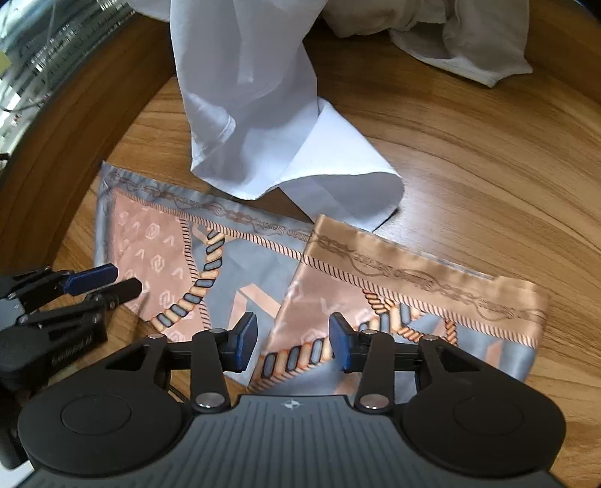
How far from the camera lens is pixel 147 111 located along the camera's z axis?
1.056 ft

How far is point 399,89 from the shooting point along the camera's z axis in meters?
0.232

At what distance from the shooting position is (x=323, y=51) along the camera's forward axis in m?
0.275

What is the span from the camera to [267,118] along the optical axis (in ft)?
0.692

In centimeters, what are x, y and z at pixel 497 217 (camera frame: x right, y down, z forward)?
(16.3, -2.4, 17.3)

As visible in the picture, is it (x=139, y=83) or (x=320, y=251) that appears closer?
(x=320, y=251)

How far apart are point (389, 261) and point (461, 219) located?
2.76 inches

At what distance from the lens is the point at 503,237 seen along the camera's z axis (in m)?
0.167

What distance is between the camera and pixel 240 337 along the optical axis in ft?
0.316

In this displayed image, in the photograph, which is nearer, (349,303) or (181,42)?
(181,42)

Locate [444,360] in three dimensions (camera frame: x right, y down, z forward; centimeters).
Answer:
(5.1, 3.7, 7.5)

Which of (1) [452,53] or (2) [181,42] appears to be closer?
(2) [181,42]

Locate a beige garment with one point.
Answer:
(469,41)

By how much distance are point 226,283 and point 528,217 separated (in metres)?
0.254

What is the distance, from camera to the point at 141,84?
0.308 meters

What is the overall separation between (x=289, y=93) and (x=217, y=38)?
86mm

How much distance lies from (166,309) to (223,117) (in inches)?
6.27

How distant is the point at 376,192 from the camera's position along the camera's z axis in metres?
0.182
